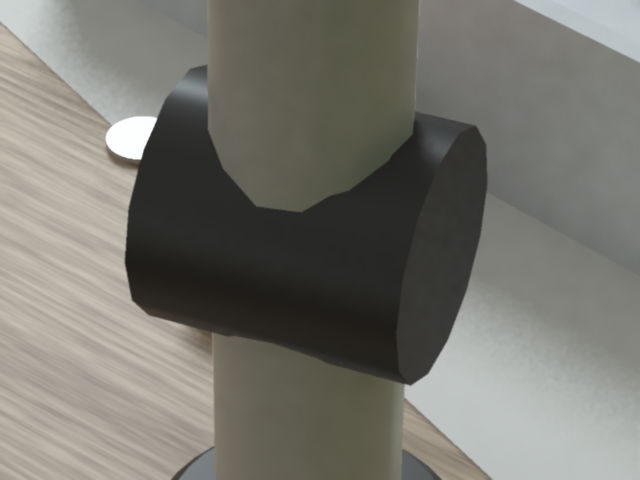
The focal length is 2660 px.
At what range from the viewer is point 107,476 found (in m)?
0.743

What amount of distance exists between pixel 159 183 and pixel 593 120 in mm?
232

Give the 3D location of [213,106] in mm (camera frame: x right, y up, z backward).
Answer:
(-24, 30, -595)

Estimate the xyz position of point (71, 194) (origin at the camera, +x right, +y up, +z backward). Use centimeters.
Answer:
(-7.9, 1.4, -84.8)

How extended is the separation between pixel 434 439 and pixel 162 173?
18.4 centimetres

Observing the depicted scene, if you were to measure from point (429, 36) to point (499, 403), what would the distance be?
13.1 cm

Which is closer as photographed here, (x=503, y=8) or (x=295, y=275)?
(x=295, y=275)

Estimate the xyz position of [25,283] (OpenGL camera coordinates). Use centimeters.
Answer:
(-9.0, -1.3, -81.2)

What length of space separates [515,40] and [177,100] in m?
0.222

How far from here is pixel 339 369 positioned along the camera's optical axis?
0.621 m

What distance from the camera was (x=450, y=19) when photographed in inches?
32.48

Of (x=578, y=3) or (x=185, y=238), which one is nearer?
(x=185, y=238)

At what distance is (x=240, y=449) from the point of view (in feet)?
2.110

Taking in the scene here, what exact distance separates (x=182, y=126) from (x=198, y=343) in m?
0.194

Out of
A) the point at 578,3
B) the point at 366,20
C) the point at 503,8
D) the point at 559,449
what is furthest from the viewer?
the point at 578,3

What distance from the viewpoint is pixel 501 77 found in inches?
32.29

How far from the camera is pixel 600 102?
2.605ft

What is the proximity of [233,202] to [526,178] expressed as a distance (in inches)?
9.91

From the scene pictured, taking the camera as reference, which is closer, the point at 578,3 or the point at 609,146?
the point at 609,146

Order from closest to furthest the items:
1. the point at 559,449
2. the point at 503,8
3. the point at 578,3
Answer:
the point at 559,449
the point at 503,8
the point at 578,3

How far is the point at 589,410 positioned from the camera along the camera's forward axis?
767mm

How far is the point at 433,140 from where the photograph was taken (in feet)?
1.959

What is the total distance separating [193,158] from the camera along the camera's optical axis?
60.0 centimetres
